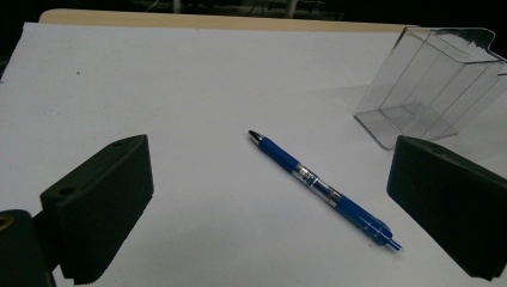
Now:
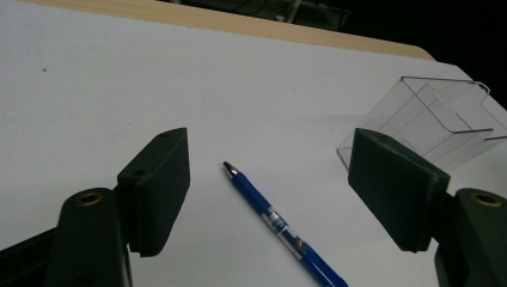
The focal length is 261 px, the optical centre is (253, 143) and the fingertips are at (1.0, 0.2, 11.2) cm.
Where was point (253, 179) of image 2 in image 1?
[278, 142]
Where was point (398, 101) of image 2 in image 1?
[408, 52]
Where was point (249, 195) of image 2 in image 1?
[277, 156]
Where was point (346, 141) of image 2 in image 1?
[359, 107]
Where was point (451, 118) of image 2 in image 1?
[462, 57]
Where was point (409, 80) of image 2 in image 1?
[414, 28]
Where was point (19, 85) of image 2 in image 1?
[59, 86]
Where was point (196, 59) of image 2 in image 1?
[208, 52]
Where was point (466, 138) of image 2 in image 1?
[478, 72]
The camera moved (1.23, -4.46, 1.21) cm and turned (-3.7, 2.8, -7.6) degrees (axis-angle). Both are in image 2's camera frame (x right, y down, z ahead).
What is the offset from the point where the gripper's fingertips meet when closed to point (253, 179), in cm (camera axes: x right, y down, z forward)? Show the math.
Same point in image 1: (278, 142)
Lens distortion: small
With the camera's turn undone = (278, 142) rotated by (3.7, -2.8, 7.6) degrees = (266, 128)
Disparity in y = 128 - 179 = -51 px
Pixels from centre = 128 - 143 = -15 px
Depth = (focal length · move down - pixels from centre · move ahead) / disparity = (261 · (-4.46) - (-15) · 1.21) / (-51) = (-1164.06 - (-18.15)) / (-51) = -1145.91 / (-51) = 22.5 cm
Right of the camera = (x - centre x) · depth / focal length = (253 - 253) · 22.5 / 261 = 0.0 cm
Down from the camera = (y - centre y) · depth / focal length = (179 - 143) · 22.5 / 261 = 3.1 cm
From the fingertips = (right, down, depth) - fingertips = (0.0, 3.1, 22.5) - (1.0, 0.2, 11.2) = (-1.0, 2.9, 11.3) cm
Between the fingers? no
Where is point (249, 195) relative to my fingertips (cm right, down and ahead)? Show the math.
Same point in image 1: (277, 156)
Lens distortion: small
With the camera's turn undone = (277, 156) rotated by (3.7, -2.8, 7.6) degrees = (263, 141)
Disparity in y = 141 - 195 = -54 px
Pixels from centre = 141 - 143 = -2 px
Depth = (focal length · move down - pixels from centre · move ahead) / disparity = (261 · (-4.46) - (-2) · 1.21) / (-54) = (-1164.06 - (-2.42)) / (-54) = -1161.64 / (-54) = 21.5 cm
Right of the camera = (x - centre x) · depth / focal length = (249 - 253) · 21.5 / 261 = -0.3 cm
Down from the camera = (y - centre y) · depth / focal length = (195 - 143) · 21.5 / 261 = 4.3 cm
From the fingertips = (right, down, depth) - fingertips = (-0.3, 4.3, 21.5) - (1.0, 0.2, 11.2) = (-1.3, 4.1, 10.3) cm
Between the fingers? no
